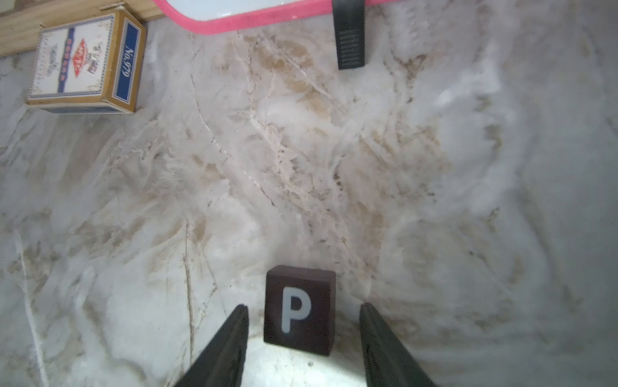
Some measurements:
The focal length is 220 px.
(1) How much lateral travel brings the tool tip in line with the block seen at column 299, row 308 in cm?
Solution: left: 0.3 centimetres
(2) The block seen at column 299, row 308 relative to the end effector axis, up/down, as seen from the wrist camera in cm?
Solution: up: 0.4 centimetres
